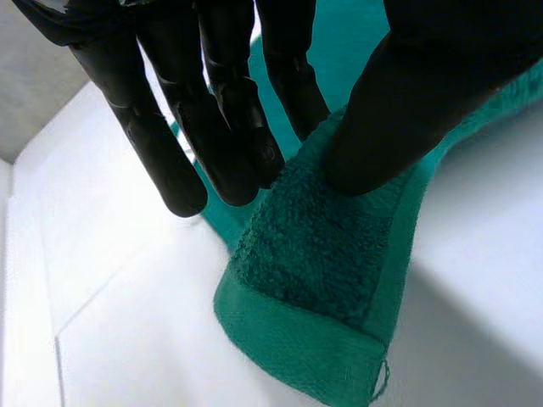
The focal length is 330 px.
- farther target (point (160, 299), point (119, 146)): Point (119, 146)
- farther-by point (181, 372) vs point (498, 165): 42 mm
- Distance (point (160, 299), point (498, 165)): 278 mm
